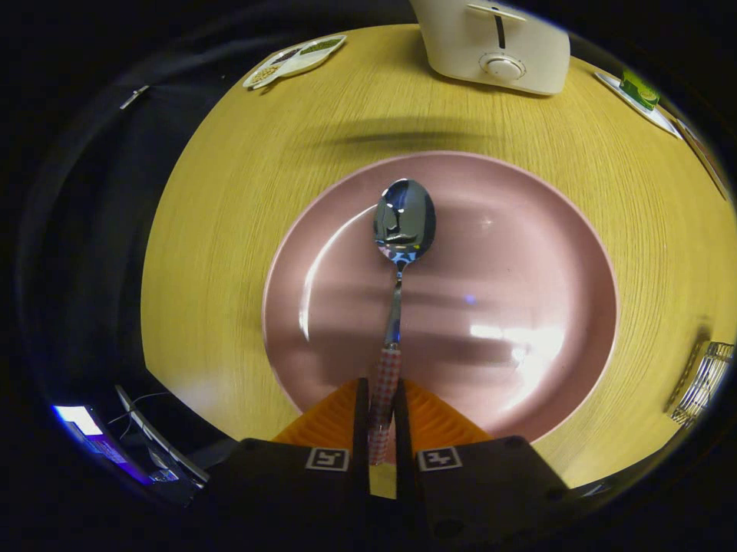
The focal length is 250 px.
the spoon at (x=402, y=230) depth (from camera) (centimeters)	14.0
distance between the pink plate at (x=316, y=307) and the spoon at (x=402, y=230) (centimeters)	8.2
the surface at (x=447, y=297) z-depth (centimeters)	14.6
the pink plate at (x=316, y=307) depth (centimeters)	16.9
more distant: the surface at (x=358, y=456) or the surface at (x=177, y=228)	surface at (x=177, y=228)
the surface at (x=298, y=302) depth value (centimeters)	16.9
